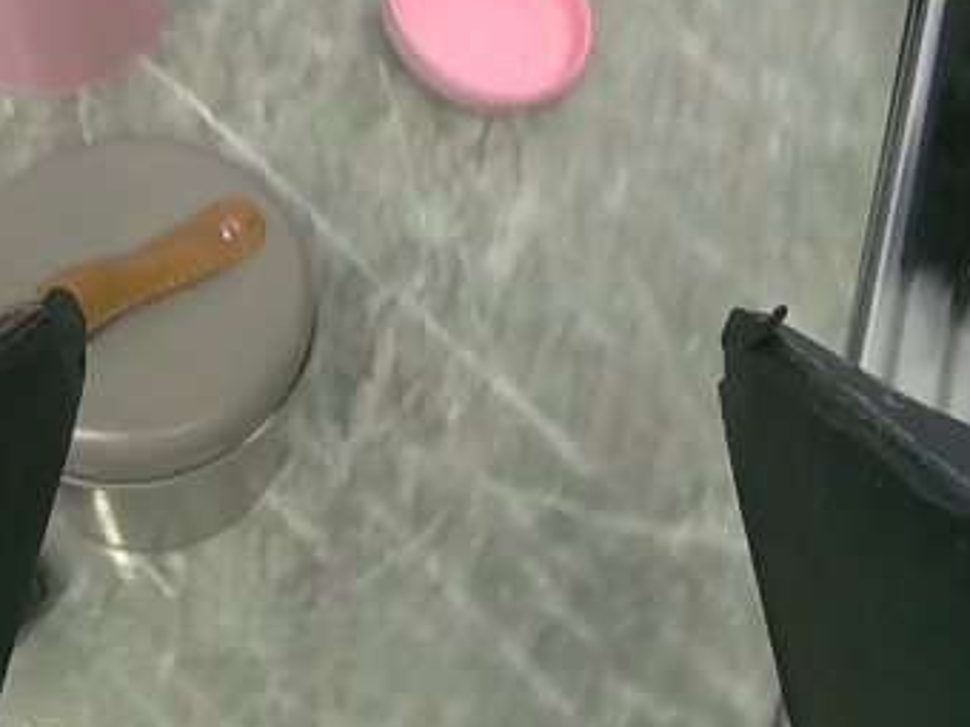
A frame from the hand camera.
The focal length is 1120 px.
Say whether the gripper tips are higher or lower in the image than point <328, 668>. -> higher
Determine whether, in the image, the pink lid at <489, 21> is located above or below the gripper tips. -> above
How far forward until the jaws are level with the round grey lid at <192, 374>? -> 8.0 cm
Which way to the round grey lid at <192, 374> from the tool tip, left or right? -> left
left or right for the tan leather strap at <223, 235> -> left
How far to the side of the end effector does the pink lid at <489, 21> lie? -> 2.4 cm to the right
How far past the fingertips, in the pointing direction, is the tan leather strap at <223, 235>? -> 12.0 cm
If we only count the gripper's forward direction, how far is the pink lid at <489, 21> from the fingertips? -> 35.8 cm
